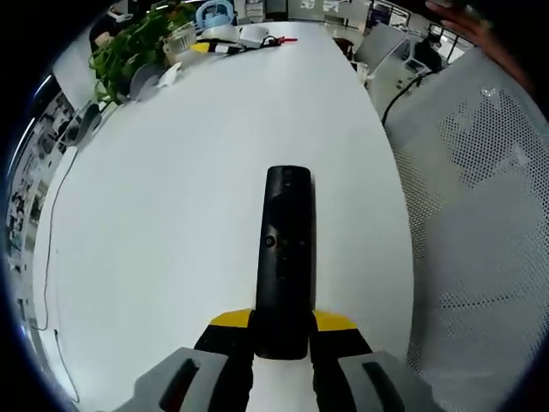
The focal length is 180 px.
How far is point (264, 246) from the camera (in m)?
0.120
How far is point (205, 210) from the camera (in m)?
0.153
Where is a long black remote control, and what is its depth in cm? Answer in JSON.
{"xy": [280, 318], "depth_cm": 10.0}
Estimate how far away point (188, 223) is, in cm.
14.9
